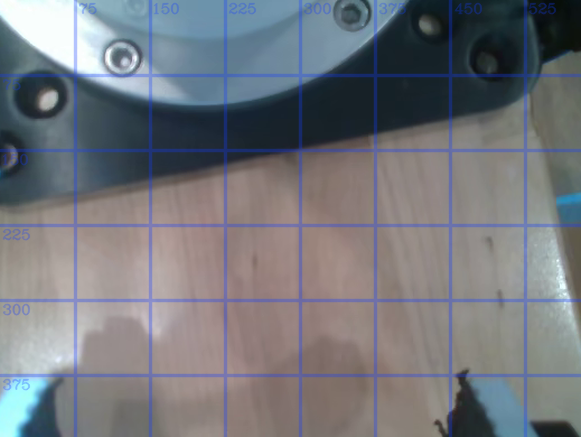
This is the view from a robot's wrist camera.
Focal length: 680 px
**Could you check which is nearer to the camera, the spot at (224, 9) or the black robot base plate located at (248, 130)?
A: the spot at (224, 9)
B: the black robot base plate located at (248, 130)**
A

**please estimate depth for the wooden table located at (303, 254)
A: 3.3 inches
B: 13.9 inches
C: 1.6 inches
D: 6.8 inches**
D

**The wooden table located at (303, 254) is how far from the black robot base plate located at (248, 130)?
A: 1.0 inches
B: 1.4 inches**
B

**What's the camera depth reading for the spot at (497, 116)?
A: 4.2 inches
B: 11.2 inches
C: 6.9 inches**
C

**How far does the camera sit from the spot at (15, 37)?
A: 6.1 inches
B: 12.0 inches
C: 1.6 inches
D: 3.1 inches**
A

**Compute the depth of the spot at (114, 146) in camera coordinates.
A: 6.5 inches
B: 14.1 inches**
A

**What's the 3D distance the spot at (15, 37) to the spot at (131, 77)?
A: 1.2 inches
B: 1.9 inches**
A

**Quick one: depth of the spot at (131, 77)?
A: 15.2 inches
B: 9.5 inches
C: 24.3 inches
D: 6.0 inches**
D

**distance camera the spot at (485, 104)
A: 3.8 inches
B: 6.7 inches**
B

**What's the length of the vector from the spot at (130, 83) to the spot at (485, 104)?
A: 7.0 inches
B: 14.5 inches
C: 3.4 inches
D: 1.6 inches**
C

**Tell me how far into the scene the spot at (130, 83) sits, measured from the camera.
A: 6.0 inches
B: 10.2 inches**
A

